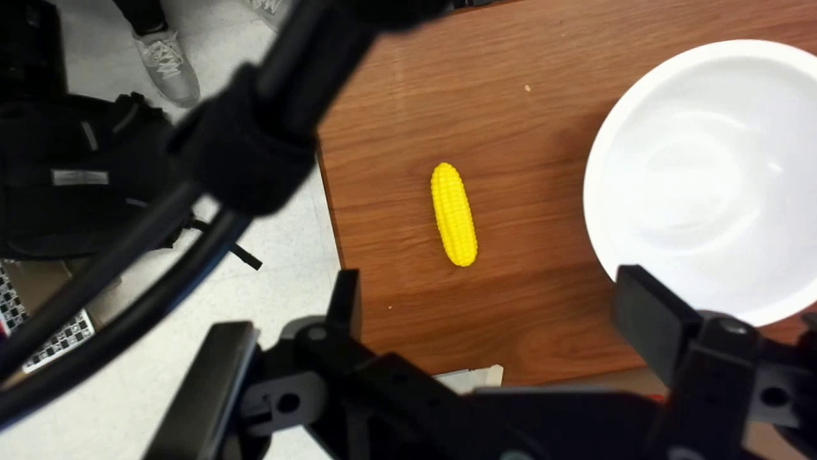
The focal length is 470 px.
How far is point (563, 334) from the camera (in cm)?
44.3
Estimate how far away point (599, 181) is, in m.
0.354
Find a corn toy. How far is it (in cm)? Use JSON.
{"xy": [455, 214], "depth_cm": 40.5}
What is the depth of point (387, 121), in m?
0.421
